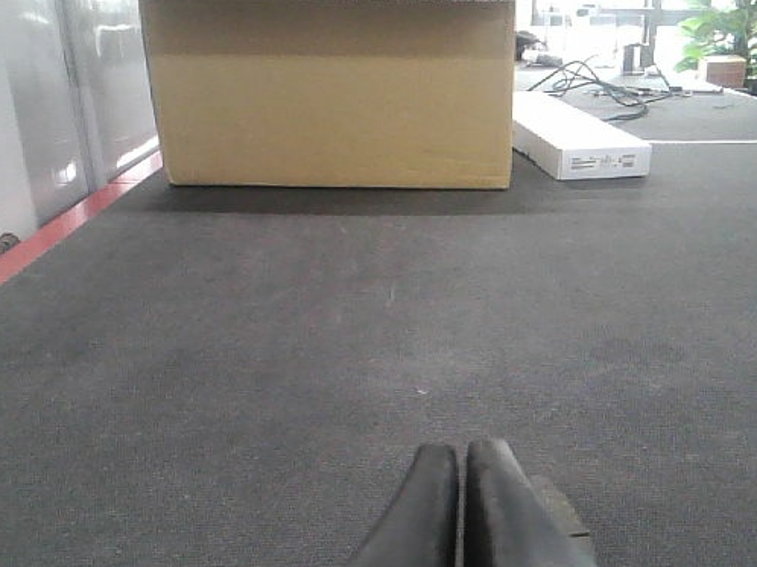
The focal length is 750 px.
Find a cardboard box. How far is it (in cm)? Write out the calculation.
Location: (286, 85)
Edges: (151, 83), (511, 89)
Apparent size = √((511 − 151)² + (89 − 83)²) = 360 px
True size ≈ 44.5 cm
Distance = focal length × true size / apparent size = 750 × 44.5 / 360 = 92.7 cm
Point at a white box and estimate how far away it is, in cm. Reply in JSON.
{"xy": [569, 143], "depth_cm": 108.3}
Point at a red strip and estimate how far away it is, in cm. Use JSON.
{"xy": [76, 216], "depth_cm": 89.2}
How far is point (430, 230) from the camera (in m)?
0.847
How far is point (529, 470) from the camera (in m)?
0.423
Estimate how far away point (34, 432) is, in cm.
45.8
